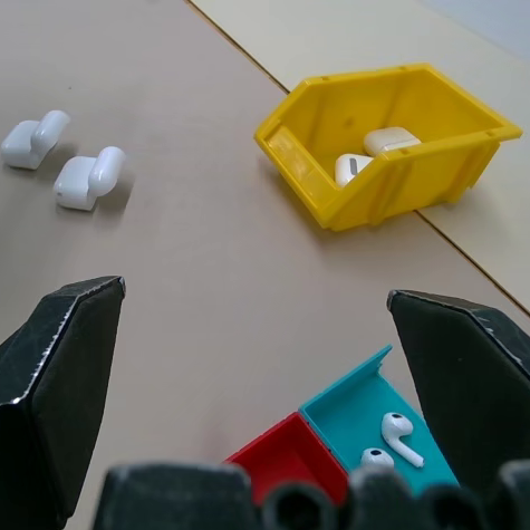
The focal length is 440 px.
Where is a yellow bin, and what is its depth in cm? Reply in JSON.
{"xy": [324, 119], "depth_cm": 37.5}
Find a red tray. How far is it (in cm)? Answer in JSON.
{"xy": [289, 452], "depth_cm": 20.9}
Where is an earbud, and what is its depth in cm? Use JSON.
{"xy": [397, 426], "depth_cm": 21.6}
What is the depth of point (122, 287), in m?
0.100
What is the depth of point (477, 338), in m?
0.070
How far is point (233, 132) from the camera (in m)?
0.409
